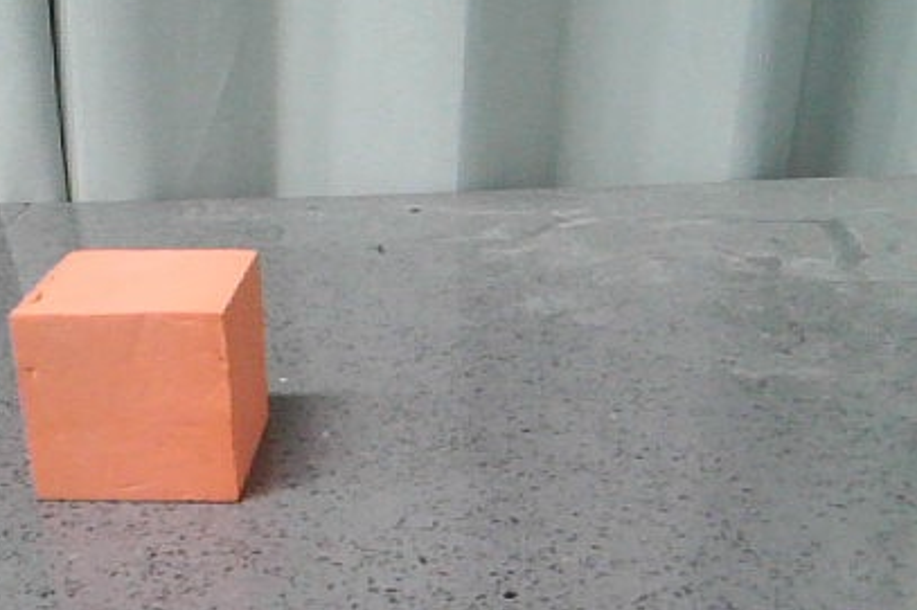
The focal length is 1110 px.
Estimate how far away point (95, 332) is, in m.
0.306
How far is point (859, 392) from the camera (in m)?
0.381
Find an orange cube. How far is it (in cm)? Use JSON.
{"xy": [140, 374], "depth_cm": 31.0}
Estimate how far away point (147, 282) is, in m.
0.327
